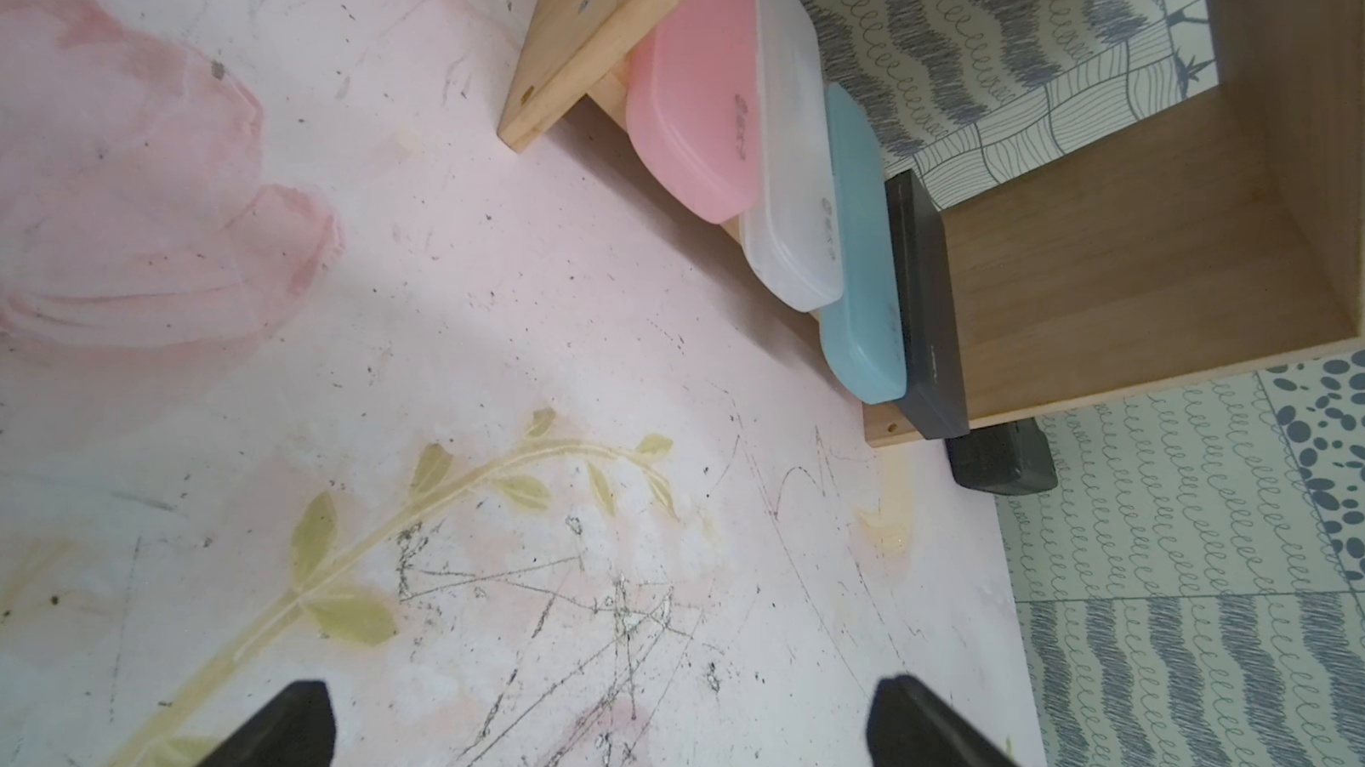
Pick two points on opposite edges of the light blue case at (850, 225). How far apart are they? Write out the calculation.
True span ≈ 21.5 cm
Edges: (837, 85), (868, 403)
Span in the image = sqrt((868 - 837)^2 + (403 - 85)^2) = 320 px
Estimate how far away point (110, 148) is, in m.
0.170
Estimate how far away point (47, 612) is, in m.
0.137
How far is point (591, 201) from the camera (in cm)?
31.8
